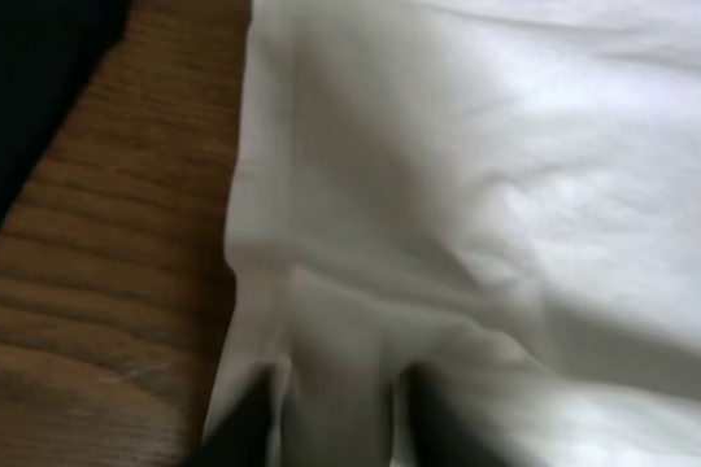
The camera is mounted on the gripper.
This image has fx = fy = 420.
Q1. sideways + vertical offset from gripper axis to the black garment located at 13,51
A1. 4.4 inches to the left, 2.6 inches up.

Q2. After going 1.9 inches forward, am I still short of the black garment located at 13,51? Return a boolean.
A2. True

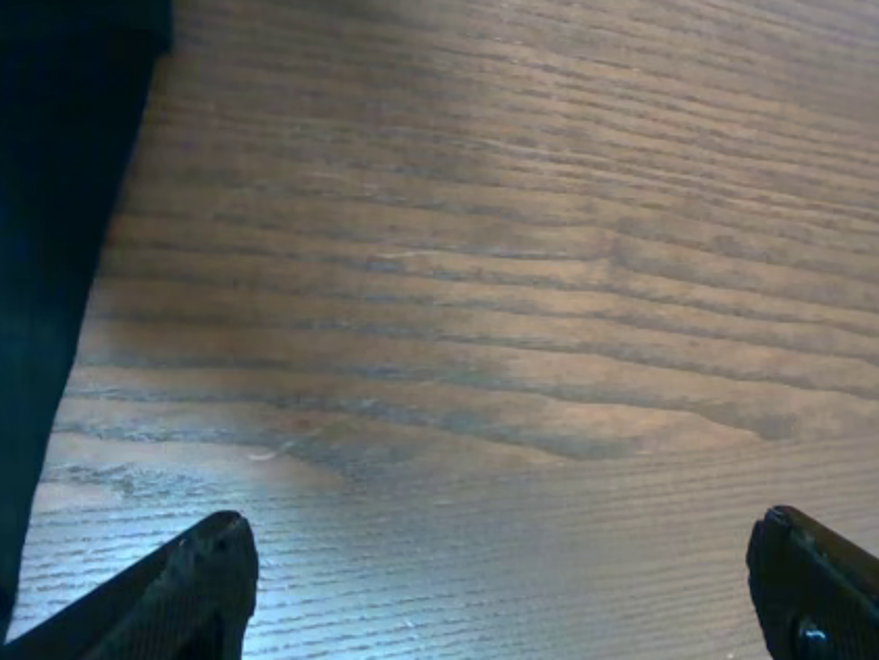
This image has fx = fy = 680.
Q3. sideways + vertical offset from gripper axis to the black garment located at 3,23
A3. 4.9 inches to the left, 2.4 inches up.

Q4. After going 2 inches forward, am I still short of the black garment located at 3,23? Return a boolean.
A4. True

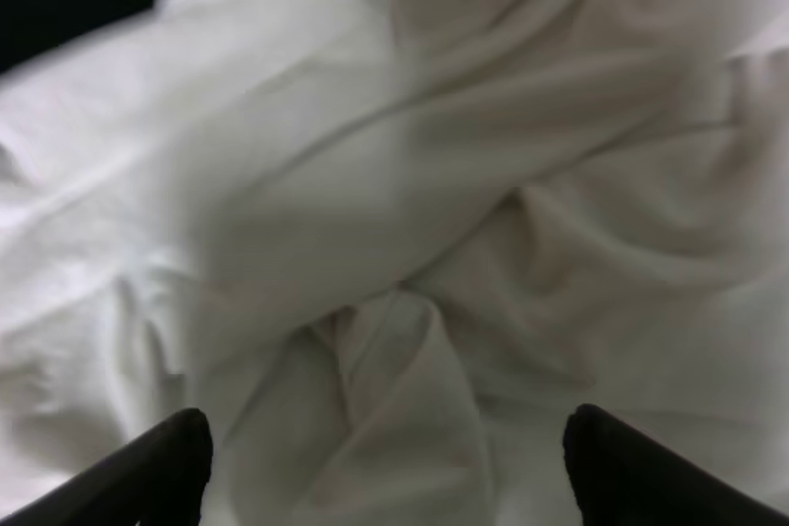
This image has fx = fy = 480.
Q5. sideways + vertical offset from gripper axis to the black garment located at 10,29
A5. 4.2 inches to the left, 2.9 inches up.

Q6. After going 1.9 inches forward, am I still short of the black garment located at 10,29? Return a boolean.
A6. True

